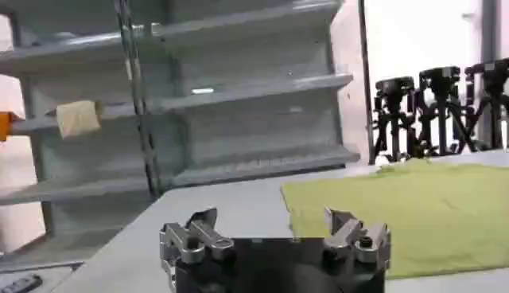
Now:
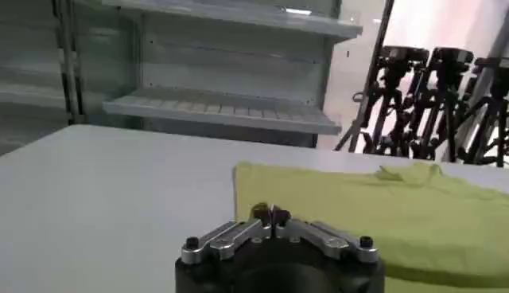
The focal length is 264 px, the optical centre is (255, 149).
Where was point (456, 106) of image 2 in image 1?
[463, 111]
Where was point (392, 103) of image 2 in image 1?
[400, 123]
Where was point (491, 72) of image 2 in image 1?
[480, 77]
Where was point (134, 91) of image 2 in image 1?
[190, 166]
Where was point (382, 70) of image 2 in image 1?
[383, 99]
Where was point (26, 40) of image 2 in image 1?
[109, 148]
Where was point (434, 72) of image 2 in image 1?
[428, 89]
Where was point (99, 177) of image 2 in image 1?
[202, 210]
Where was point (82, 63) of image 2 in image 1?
[157, 154]
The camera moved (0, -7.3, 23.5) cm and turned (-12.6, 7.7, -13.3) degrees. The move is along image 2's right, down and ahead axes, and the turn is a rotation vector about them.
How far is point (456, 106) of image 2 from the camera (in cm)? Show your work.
In image 1: (463, 111)
Lens distortion: small
Without the rotation = (463, 111) rotated by (12.6, -7.7, 13.3) degrees = (426, 99)
Shift in x = 426 − 456 = -30 px
Pixels from centre = 426 − 255 = 171 px
Depth = (focal length × move right − pixels from centre × move ahead) / shift = (264 × 0 − 171 × 23.5) / (-30) = (0 − 4018.5) / (-30) = -4018.5 / (-30) = 133.9 cm
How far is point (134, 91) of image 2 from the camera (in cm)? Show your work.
In image 1: (190, 166)
Lens distortion: small
Without the rotation = (190, 166) rotated by (12.6, -7.7, 13.3) degrees = (154, 87)
Shift in x = 154 − 134 = 20 px
Pixels from centre = 154 − 255 = -101 px
Depth = (focal length × move right − pixels from centre × move ahead) / shift = (264 × 0 − (-101) × 23.5) / 20 = (0 − (-2373.5)) / 20 = 2373.5 / 20 = 118.7 cm
